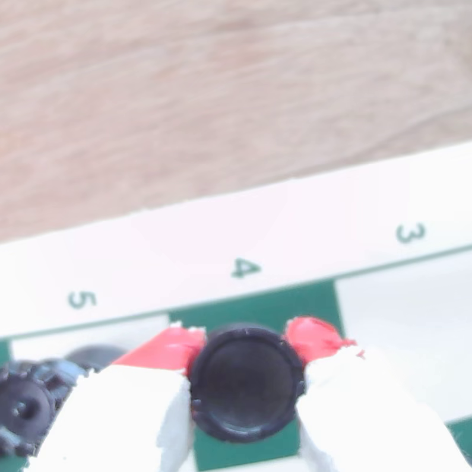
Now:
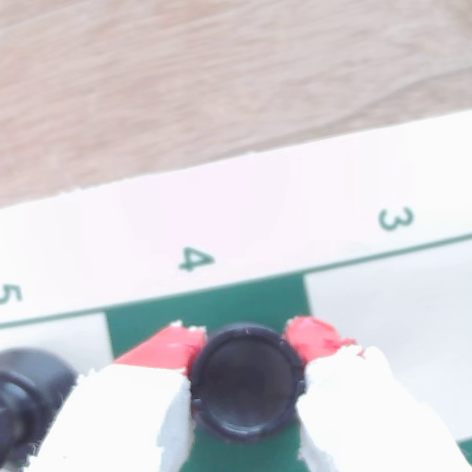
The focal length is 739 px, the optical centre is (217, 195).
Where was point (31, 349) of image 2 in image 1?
[104, 346]
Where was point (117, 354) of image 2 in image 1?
hidden
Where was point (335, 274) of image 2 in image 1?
[360, 280]
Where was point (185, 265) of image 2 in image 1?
[236, 273]
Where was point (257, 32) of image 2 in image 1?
[295, 77]
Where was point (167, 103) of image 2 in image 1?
[220, 138]
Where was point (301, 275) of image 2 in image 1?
[332, 281]
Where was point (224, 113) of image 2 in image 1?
[269, 146]
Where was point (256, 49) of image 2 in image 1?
[294, 92]
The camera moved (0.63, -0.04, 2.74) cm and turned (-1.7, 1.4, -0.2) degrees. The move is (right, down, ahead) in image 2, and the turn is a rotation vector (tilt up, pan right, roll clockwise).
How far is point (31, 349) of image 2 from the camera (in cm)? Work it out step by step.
In image 1: (104, 346)
Lens distortion: too large to triangulate
Estimated depth ≈ 13.2 cm
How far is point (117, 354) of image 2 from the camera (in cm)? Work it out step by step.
In image 1: hidden, so can't triangulate
Estimated depth ≈ 13.1 cm
